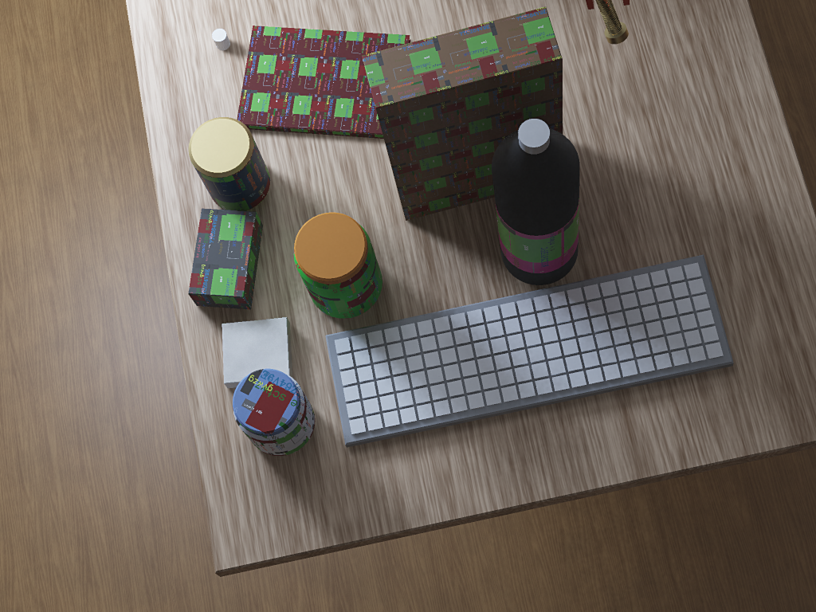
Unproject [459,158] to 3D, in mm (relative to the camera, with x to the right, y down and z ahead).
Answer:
(55, -159, 1647)

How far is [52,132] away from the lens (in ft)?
8.820

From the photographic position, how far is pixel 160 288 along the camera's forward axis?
2.573 m

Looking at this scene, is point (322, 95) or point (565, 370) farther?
point (322, 95)

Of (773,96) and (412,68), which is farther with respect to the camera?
(773,96)

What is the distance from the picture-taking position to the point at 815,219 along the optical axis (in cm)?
172.4

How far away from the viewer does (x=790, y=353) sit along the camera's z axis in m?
1.677

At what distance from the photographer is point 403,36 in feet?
6.026

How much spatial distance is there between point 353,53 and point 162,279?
2.820 ft

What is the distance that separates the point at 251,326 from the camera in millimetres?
1727

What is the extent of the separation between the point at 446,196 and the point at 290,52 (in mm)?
282

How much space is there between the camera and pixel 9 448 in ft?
8.232

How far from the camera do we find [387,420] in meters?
1.680

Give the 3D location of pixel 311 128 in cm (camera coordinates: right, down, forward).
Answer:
(-11.5, -21.0, 180.9)

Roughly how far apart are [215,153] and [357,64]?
23.3 centimetres

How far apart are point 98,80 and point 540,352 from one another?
4.324 ft
